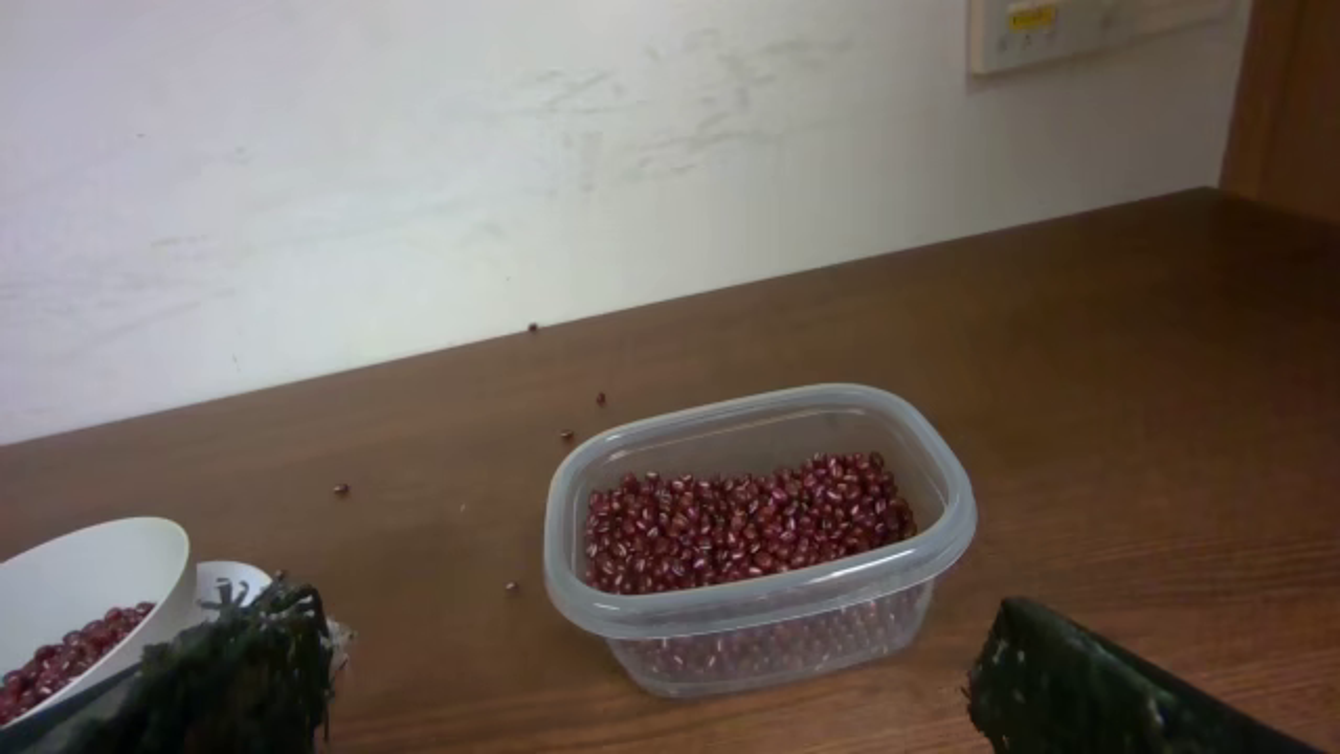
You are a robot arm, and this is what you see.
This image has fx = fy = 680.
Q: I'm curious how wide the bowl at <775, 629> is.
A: roughly 15.4 cm
